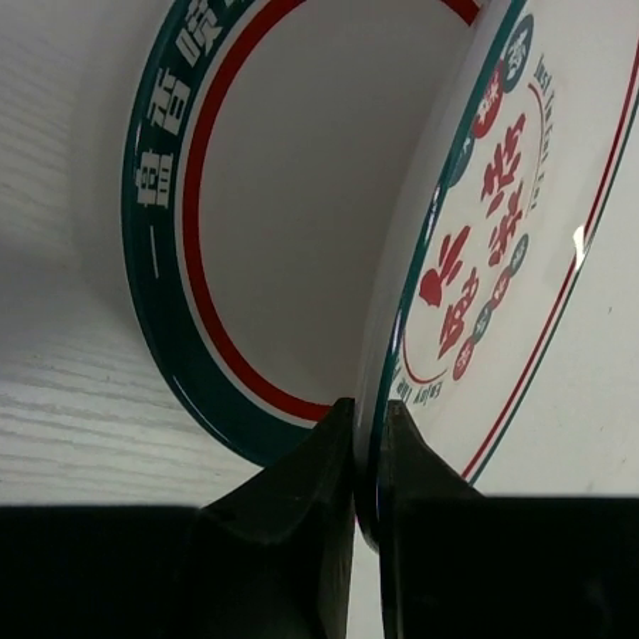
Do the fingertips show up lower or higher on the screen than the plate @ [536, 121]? Lower
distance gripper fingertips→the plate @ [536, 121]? About 15.2 cm
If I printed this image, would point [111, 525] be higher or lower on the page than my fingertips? Lower
